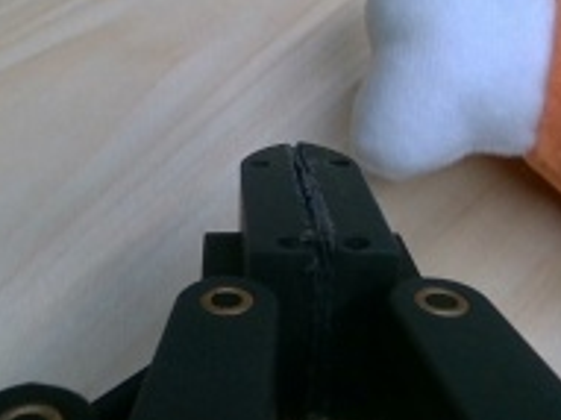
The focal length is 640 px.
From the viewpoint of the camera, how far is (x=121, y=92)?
0.490 feet

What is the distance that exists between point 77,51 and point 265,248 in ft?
0.322

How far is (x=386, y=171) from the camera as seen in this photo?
0.413 ft

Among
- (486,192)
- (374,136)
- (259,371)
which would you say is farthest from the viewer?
(486,192)

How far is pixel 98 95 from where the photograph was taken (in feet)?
0.487

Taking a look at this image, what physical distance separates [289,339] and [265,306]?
0.034 ft

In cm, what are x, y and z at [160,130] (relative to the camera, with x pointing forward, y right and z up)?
(14.6, -2.8, 1.9)

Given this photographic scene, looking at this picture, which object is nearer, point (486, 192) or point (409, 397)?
point (409, 397)

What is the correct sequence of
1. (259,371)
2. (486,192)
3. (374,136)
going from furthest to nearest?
(486,192) → (374,136) → (259,371)

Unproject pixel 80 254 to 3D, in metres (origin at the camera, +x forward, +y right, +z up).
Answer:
(0.132, -0.042, -0.009)

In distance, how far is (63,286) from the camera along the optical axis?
0.129 m

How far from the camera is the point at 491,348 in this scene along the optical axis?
0.217 ft

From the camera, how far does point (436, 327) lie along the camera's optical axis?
6.9cm

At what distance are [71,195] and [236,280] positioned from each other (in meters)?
0.073

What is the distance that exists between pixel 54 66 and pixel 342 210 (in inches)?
3.77

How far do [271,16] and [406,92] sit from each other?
5.7 cm

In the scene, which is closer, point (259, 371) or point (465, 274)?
point (259, 371)

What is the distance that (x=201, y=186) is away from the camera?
0.465 ft

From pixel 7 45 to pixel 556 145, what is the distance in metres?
0.126

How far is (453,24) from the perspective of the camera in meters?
0.124

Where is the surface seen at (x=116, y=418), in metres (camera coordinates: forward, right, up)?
(0.065, -0.017, -0.021)

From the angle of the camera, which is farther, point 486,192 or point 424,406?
point 486,192

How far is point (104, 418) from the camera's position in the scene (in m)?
0.064
